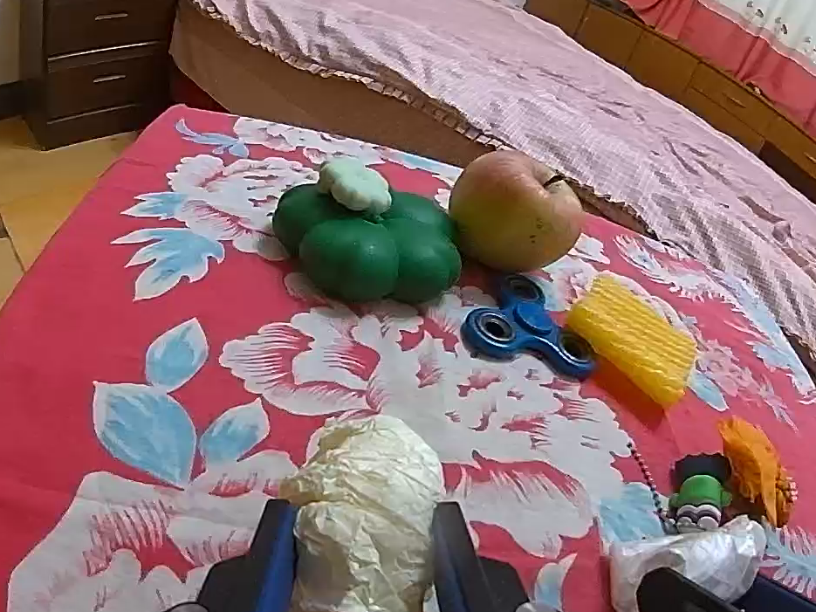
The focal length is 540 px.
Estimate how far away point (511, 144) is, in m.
0.78
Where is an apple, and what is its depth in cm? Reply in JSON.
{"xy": [514, 209], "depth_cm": 25.4}
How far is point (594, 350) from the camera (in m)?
0.26
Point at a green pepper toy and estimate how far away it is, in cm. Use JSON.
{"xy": [364, 240], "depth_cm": 23.3}
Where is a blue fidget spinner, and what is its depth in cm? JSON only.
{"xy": [518, 326], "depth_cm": 25.4}
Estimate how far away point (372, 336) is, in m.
0.23
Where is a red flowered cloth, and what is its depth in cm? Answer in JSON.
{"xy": [160, 370], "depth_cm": 18.9}
